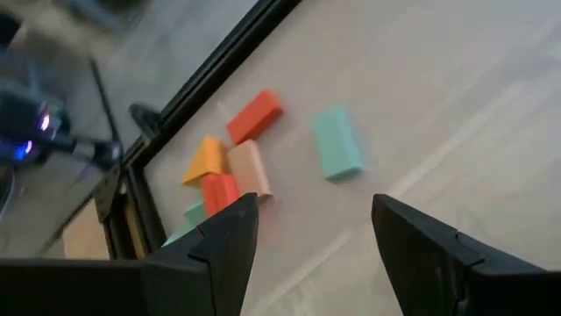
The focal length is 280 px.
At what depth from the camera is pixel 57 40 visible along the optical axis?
10.484 feet

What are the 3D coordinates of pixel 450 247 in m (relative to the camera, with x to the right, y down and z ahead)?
(0.039, 0.020, 0.065)

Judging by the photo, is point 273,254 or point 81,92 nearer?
point 273,254

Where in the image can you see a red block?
(255, 116)

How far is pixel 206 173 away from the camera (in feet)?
0.974

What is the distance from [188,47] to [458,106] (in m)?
2.041

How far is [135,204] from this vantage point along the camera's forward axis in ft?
1.194

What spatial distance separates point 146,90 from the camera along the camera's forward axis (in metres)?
2.079

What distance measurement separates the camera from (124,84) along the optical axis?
227.5 centimetres

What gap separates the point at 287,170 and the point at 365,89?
0.106m

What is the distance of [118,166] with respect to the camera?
396 mm

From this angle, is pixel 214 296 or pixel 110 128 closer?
pixel 214 296

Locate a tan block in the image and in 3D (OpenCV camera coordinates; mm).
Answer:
(248,168), at (-35, 8, 284)

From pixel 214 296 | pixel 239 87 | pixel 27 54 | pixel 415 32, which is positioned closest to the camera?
pixel 214 296

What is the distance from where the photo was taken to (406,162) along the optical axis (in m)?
0.226

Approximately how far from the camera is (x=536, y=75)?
199 mm

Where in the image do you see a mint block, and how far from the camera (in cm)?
[336,144], 24.6 cm

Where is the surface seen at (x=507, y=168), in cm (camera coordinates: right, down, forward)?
(15.5, 0.5, 19.3)

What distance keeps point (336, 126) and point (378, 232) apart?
16.1 cm

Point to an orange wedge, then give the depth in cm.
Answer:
[204,161], 30.2 cm

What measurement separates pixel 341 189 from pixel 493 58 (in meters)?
0.155
